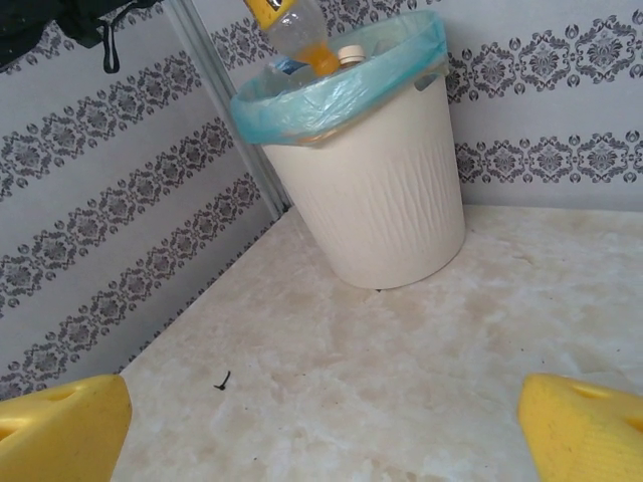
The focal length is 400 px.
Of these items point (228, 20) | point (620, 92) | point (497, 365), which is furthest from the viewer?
point (228, 20)

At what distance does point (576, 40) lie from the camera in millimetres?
441

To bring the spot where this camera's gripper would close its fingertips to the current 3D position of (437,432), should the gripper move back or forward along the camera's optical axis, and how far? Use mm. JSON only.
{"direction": "forward", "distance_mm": 285}

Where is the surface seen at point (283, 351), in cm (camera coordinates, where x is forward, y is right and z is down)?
(54.3, -5.2, 14.7)

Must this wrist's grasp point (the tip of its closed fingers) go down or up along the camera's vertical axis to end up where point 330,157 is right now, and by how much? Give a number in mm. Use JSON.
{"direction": "up", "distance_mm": 131}

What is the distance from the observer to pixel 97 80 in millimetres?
640

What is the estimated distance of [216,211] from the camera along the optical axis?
32.87 inches

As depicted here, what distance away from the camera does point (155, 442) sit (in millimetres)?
500

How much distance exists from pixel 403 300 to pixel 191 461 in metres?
0.326

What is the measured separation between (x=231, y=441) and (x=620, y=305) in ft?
1.484

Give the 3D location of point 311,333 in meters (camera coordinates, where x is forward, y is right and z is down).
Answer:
(0.549, -0.014, 0.123)

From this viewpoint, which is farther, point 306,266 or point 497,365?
point 306,266

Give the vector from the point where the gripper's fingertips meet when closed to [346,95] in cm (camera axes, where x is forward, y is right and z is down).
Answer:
(29.3, 2.3, -18.2)

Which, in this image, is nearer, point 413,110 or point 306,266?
point 413,110

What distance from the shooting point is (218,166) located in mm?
826

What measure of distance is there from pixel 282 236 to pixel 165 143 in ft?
0.929

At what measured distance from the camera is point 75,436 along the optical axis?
7.5 centimetres

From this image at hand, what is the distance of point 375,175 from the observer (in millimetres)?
447

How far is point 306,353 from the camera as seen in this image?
1.717 ft

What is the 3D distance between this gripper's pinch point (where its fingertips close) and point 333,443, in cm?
36.0

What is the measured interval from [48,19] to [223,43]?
51.8 cm

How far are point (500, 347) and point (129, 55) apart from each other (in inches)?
28.56

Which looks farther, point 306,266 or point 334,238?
point 306,266

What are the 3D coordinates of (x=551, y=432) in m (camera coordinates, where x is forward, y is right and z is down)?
(0.082, 0.048, 0.039)

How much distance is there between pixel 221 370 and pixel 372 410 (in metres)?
0.240

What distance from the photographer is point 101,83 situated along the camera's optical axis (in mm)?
645

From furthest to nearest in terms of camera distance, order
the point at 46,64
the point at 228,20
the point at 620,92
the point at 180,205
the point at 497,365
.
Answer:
the point at 180,205
the point at 228,20
the point at 46,64
the point at 620,92
the point at 497,365
